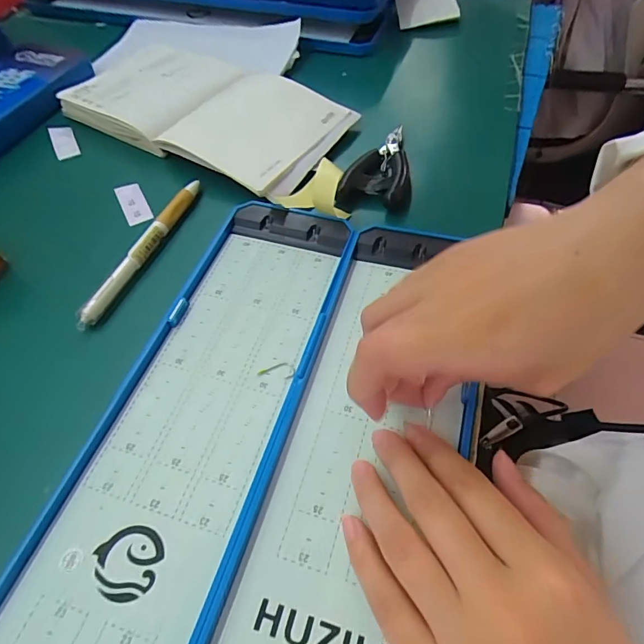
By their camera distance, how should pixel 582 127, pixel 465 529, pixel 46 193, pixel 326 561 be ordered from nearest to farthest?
pixel 465 529
pixel 326 561
pixel 46 193
pixel 582 127

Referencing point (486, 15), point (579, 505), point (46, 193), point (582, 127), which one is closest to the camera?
point (579, 505)

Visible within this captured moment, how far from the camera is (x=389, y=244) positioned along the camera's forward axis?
0.283 meters

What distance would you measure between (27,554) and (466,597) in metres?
0.182

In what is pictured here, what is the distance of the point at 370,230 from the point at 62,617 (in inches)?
10.07

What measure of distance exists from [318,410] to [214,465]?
5.8 cm

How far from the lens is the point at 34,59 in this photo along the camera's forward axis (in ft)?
1.419

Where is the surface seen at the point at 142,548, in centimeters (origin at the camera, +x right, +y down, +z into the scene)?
(-7.9, 9.9, 19.0)

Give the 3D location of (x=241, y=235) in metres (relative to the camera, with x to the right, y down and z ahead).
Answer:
(-0.056, -0.060, 0.299)

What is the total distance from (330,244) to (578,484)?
8.48 inches

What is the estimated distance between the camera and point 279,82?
39.8 cm

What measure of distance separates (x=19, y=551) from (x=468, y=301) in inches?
8.67

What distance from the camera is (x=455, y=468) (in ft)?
0.591

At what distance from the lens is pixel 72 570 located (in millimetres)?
185

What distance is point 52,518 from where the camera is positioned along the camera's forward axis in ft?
0.645

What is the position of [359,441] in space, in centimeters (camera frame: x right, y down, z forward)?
(1.8, 5.9, 21.4)

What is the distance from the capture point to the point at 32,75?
407 mm

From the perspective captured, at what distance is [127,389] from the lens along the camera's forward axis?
233 millimetres

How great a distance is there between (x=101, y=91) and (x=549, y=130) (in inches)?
27.59

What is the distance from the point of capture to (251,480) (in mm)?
206

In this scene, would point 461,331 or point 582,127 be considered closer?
point 461,331

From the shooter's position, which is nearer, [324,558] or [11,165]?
[324,558]

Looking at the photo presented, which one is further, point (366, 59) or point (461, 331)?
point (366, 59)
